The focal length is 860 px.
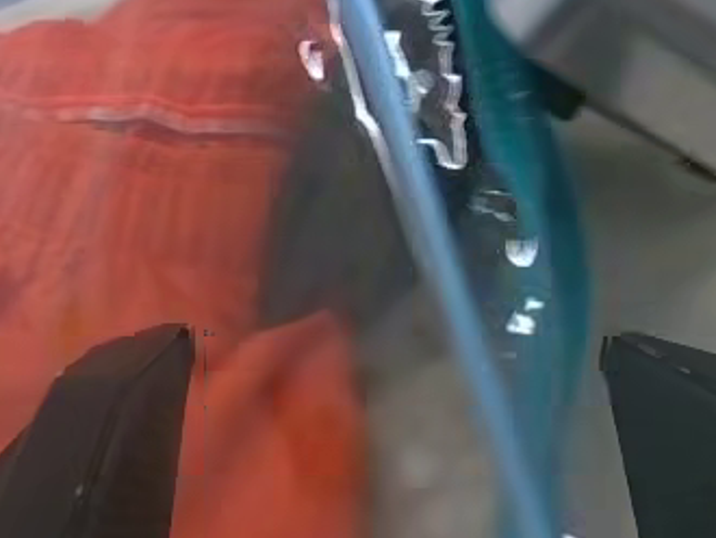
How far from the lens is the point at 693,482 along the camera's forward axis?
77mm

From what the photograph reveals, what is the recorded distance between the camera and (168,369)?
0.279ft

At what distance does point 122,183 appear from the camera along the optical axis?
0.561 feet

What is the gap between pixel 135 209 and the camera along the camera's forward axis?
0.553ft

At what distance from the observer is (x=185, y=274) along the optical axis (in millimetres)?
161

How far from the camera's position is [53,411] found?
0.237 feet

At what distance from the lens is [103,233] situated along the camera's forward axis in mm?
168

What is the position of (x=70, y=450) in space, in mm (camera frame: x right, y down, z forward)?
(-23, 15, 68)

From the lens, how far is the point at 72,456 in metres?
0.068

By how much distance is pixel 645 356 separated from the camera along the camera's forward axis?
0.299 feet
